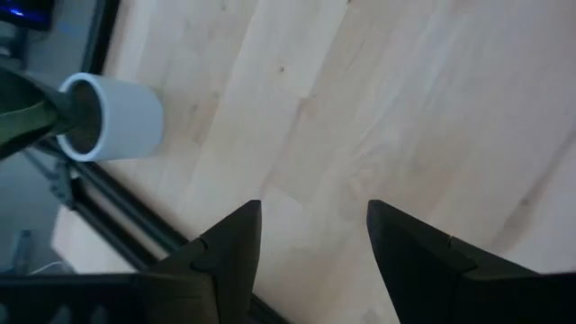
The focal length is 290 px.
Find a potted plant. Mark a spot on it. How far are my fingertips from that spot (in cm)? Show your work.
Where the fingertips would meet: at (317, 215), depth ~ 11.0 cm
Potted plant: at (103, 113), depth ~ 29.5 cm
Forward = object depth - fingertip depth = 29.5 - 11.0 = 18.5 cm
Right of the fingertips ~ -20.2 cm
Down from the fingertips ~ -7.1 cm
Straight-line distance = sqrt(forward**2 + right**2 + down**2) = sqrt(18.5**2 + (-20.2)**2 + (-7.1)**2) = 28.3 cm
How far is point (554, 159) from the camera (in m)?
0.201
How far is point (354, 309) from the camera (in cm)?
27.1
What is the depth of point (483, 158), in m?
0.219
